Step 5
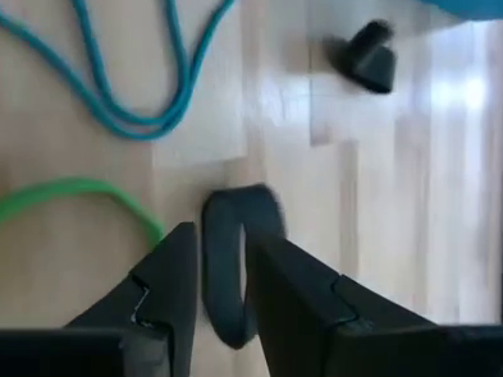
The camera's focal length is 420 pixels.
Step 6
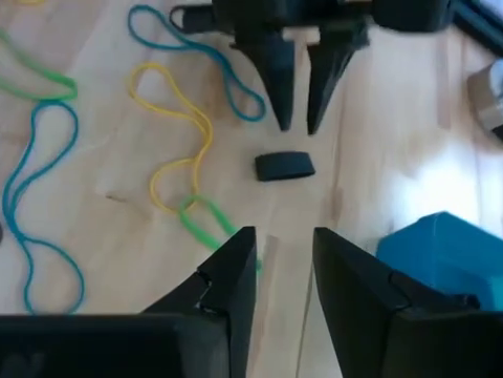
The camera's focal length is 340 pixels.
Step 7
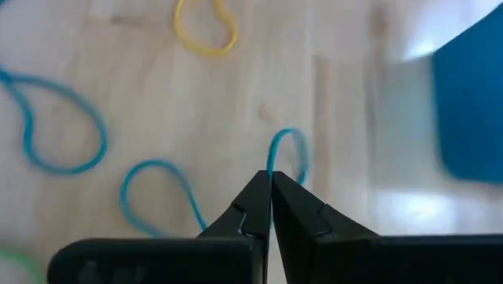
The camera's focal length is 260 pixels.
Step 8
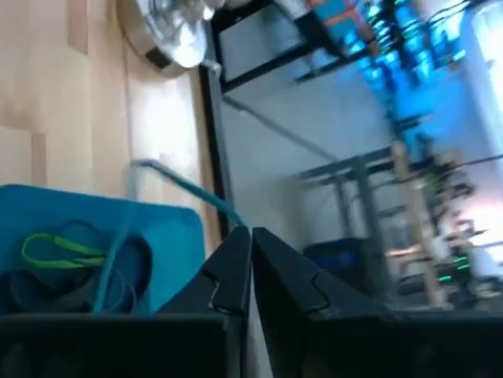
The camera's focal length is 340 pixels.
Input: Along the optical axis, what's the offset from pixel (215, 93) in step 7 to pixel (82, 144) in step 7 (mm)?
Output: -26 mm
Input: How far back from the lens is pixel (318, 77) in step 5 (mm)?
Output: 194 mm
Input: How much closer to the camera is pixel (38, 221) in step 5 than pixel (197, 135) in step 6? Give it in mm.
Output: 170 mm
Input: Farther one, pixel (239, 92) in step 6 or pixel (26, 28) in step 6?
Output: pixel (239, 92) in step 6
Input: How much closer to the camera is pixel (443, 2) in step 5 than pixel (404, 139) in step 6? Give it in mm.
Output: 103 mm
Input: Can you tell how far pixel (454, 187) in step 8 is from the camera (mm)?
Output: 3409 mm
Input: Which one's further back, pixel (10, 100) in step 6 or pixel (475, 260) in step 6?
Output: pixel (475, 260) in step 6
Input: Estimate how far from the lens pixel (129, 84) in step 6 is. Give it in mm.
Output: 259 mm
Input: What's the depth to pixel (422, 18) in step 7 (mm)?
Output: 221 mm
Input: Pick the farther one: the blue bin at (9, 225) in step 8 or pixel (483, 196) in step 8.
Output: pixel (483, 196) in step 8
